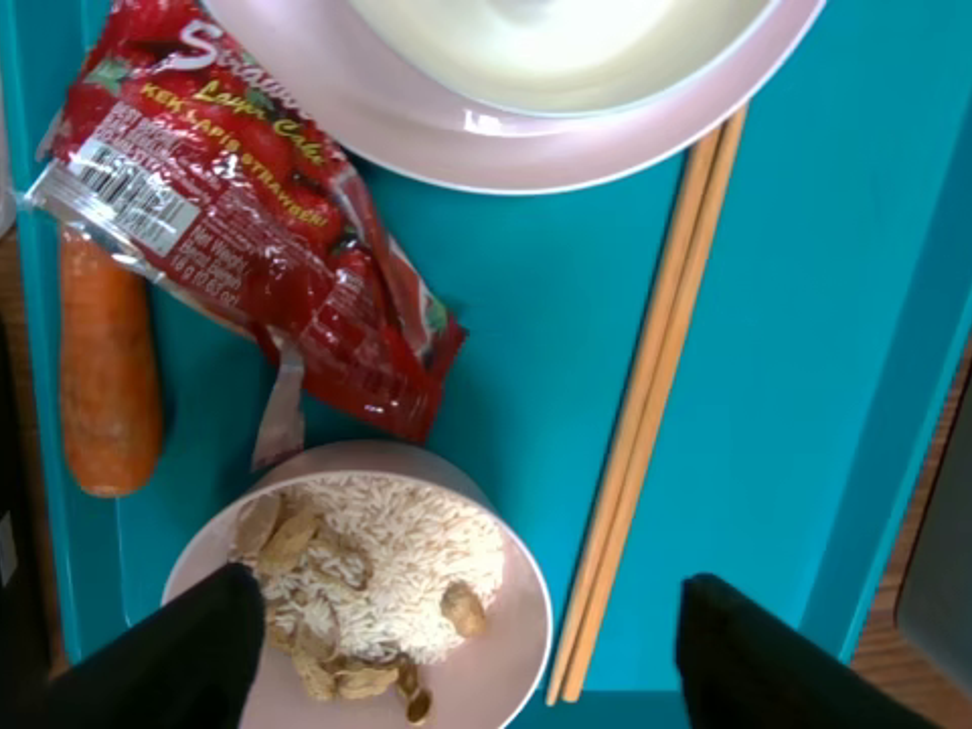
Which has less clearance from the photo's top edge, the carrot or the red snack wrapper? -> the red snack wrapper
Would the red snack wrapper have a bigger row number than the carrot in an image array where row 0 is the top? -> no
